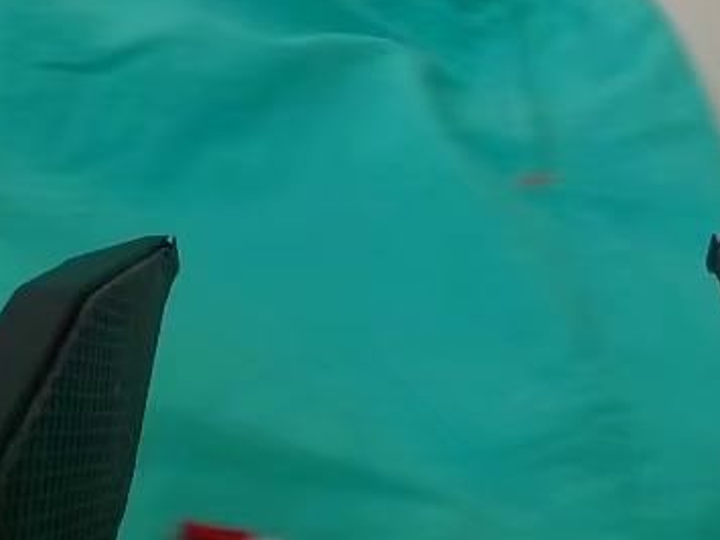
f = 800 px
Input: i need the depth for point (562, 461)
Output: 16.5 cm.
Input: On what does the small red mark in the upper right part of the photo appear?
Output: On the teal fabric
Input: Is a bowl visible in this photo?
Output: No, there is no bowl in view.
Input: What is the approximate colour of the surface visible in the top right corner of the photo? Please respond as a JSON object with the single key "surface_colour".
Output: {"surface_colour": "off-white"}
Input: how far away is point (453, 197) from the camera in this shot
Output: 20.2 cm.
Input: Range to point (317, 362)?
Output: 16.9 cm.
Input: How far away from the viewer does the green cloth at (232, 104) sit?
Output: 20.3 cm.
